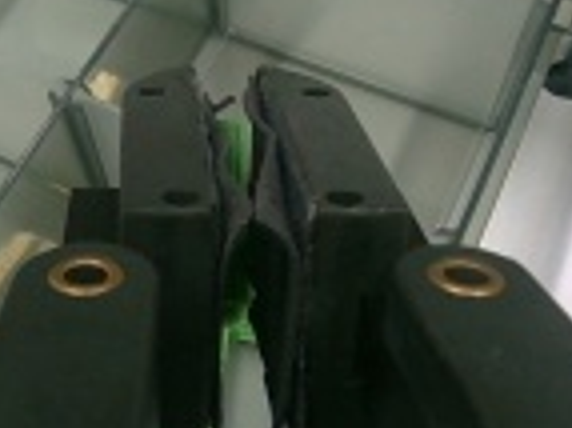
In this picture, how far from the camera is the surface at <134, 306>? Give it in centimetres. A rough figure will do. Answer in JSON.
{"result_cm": 7}

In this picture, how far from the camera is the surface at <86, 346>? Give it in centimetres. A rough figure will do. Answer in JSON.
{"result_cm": 7}

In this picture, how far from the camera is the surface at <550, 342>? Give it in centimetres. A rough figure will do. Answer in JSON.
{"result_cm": 7}

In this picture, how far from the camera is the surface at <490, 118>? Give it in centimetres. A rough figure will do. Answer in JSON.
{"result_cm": 18}

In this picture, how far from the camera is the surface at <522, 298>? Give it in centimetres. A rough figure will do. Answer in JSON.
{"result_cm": 8}

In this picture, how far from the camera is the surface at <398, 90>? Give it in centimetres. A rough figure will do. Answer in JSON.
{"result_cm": 18}

